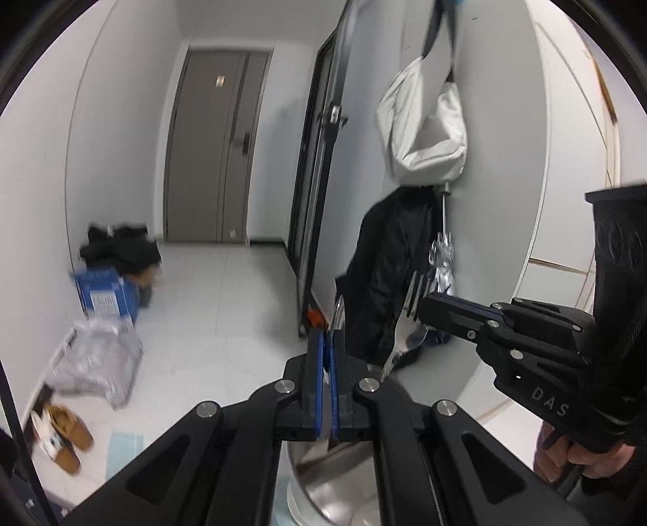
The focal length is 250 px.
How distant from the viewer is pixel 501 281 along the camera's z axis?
0.37 m

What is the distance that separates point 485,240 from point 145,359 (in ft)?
3.93

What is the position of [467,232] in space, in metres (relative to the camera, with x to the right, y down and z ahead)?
(0.292, -0.087, 0.438)

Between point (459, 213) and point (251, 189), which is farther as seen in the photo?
point (251, 189)

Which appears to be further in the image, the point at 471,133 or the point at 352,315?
the point at 352,315

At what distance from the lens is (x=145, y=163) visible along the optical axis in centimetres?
151.4

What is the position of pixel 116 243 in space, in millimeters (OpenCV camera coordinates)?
(-900, -141, 802)

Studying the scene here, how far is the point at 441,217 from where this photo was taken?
1.545 feet

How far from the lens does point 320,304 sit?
1315 mm

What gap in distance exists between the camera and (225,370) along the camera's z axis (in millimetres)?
889

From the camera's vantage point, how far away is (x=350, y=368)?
0.09 m

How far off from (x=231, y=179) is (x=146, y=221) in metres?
0.88

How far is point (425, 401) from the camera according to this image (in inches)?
21.03

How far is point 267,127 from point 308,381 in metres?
2.42

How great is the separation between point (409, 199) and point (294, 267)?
1.56 m

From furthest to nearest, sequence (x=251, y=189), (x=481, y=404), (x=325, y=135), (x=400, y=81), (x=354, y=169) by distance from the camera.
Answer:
(x=251, y=189), (x=354, y=169), (x=325, y=135), (x=481, y=404), (x=400, y=81)

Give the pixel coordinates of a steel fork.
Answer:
(406, 323)

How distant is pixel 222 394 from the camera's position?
77.3 cm
